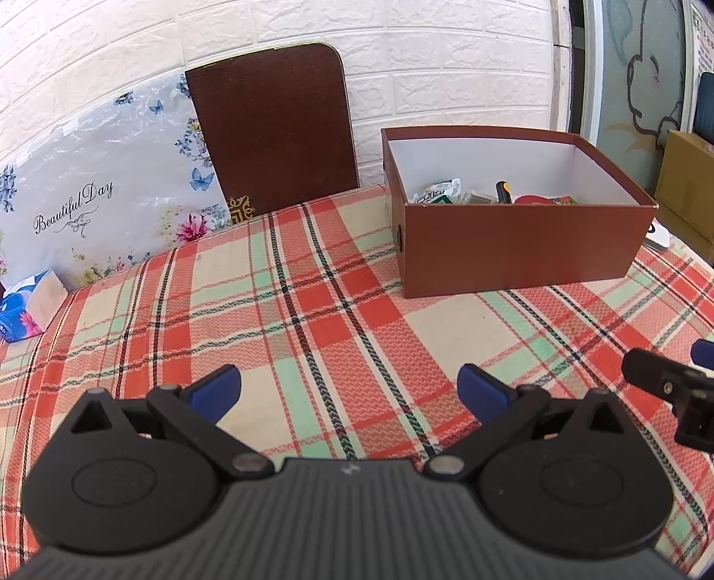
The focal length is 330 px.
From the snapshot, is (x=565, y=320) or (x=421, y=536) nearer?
(x=421, y=536)

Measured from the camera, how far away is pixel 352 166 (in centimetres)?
48.7

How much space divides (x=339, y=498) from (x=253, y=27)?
0.501m

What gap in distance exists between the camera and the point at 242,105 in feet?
1.258

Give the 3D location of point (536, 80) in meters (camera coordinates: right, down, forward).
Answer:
(0.385, -0.424, 0.498)

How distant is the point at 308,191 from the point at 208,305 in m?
0.240

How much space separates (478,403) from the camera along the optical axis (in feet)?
0.358

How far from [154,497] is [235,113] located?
0.454 m

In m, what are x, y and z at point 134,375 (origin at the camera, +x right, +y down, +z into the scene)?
(-0.214, 0.087, 0.278)

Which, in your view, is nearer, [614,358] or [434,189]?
[614,358]

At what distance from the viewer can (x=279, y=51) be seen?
0.355 m

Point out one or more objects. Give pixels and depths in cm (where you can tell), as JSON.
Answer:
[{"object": "plaid tablecloth", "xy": [312, 321], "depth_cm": 31.0}, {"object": "green-and-white packet", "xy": [440, 191], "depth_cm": 36.2}, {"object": "brown box", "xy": [512, 241], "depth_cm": 25.8}, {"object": "tissue pack", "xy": [26, 306]}, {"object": "brown board", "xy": [272, 130], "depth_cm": 41.7}]

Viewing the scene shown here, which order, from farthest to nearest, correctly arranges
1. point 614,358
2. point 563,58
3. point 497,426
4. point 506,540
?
point 563,58 > point 614,358 > point 497,426 > point 506,540

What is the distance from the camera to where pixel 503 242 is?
10.25 inches

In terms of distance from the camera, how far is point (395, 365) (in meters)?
0.264

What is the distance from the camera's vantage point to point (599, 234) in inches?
9.76

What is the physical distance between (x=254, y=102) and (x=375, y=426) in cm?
41.2

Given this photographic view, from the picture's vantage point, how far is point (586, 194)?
35.2 cm
